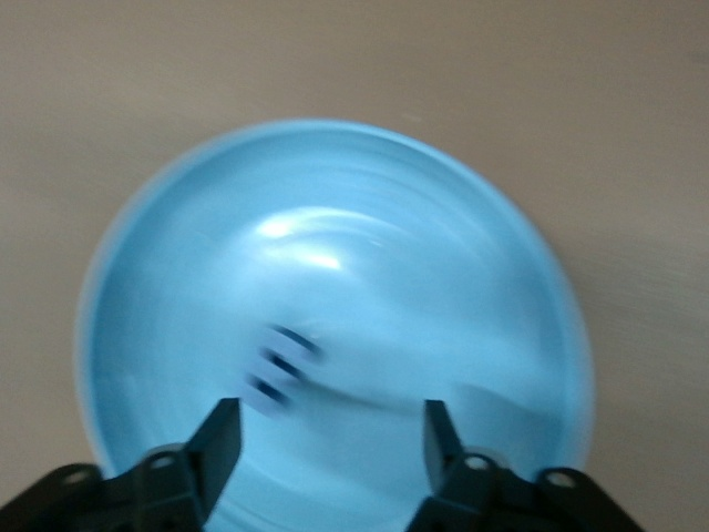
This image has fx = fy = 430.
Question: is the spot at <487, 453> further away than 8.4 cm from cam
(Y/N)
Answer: Y

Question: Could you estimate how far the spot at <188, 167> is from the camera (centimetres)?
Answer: around 17.0 cm

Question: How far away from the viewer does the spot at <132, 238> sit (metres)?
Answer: around 0.178 m

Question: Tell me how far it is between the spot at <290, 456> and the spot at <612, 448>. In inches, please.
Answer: around 5.4 in

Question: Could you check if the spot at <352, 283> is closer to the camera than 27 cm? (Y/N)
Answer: Y

